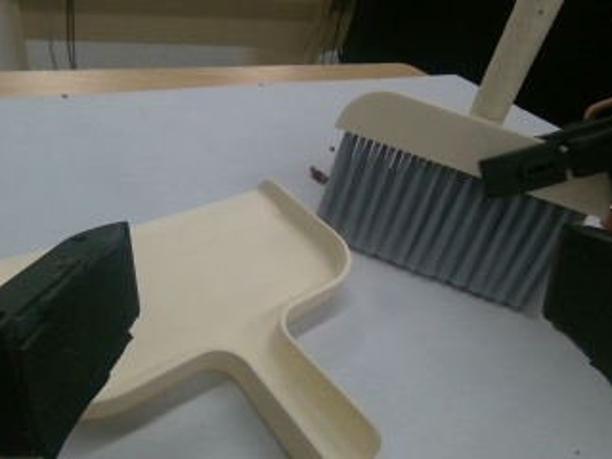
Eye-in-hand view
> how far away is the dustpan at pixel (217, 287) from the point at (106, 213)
3.4in
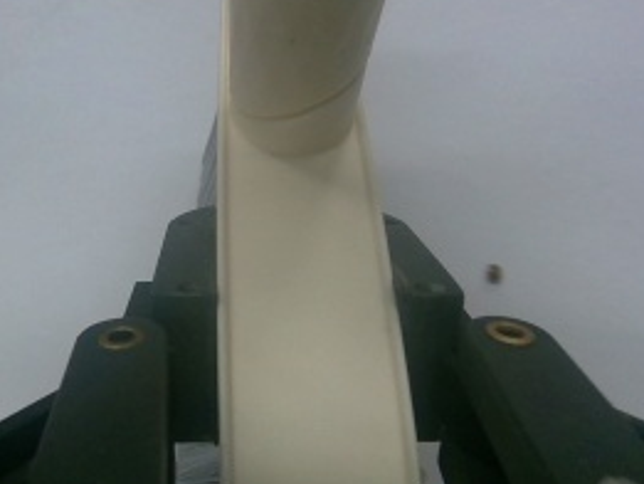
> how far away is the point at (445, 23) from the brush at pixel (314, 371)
7.7in
